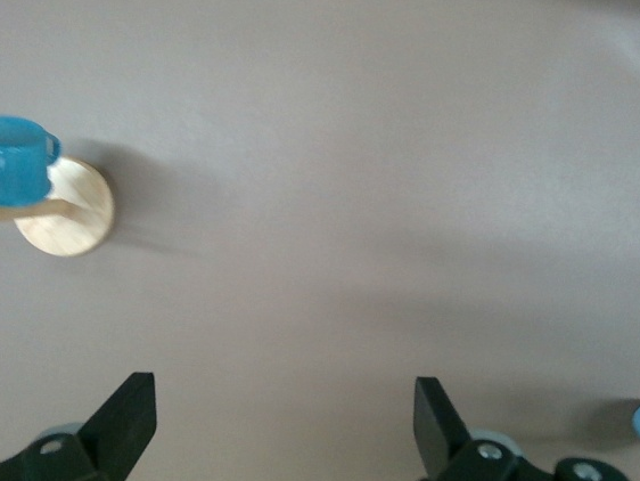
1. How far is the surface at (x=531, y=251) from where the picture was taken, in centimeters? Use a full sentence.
The camera is separated from the surface at (x=531, y=251) by 59.2 cm.
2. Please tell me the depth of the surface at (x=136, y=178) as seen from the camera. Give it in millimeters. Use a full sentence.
The surface at (x=136, y=178) is at a depth of 572 mm.
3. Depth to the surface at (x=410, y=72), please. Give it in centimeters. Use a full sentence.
Along the camera's viewing axis, the surface at (x=410, y=72) is 56.0 cm out.
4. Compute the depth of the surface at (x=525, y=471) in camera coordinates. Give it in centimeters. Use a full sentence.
The surface at (x=525, y=471) sits 10.5 cm from the camera.
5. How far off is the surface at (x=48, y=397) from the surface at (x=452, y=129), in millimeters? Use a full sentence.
A string stretched from the surface at (x=452, y=129) to the surface at (x=48, y=397) would measure 660 mm.
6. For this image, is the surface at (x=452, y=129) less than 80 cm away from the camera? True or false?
True.
